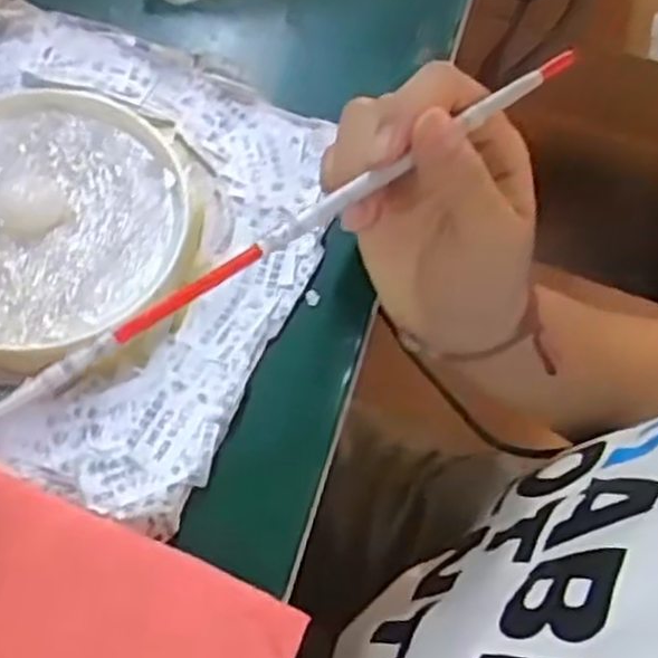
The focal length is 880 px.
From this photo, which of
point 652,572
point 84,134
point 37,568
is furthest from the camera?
point 84,134

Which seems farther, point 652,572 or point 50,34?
point 50,34

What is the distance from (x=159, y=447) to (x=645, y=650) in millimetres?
178

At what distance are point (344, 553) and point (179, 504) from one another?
0.356 metres

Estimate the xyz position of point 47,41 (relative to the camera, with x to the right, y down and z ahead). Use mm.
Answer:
(-130, -132, 401)

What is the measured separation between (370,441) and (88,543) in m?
0.384

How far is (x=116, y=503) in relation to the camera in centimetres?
31.8

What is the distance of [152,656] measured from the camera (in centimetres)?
29.3

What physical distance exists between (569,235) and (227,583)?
0.869 meters

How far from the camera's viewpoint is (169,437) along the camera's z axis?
1.081ft

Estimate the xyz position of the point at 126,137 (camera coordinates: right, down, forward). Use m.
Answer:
(-0.085, -0.081, 0.368)

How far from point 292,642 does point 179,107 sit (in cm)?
23.5

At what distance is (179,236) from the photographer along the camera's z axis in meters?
0.351

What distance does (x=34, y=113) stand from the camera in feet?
1.214

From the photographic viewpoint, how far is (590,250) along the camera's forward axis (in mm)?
1100

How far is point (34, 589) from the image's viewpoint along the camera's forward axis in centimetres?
29.9

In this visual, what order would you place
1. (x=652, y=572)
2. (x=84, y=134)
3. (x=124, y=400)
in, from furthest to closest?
(x=84, y=134)
(x=124, y=400)
(x=652, y=572)

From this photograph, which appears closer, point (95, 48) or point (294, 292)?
point (294, 292)

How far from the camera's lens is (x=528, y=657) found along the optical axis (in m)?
0.284

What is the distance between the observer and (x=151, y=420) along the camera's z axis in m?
0.331

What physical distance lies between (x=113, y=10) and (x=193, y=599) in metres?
0.276

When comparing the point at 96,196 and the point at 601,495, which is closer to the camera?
the point at 601,495

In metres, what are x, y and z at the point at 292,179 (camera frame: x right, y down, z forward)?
(-0.016, -0.065, 0.380)
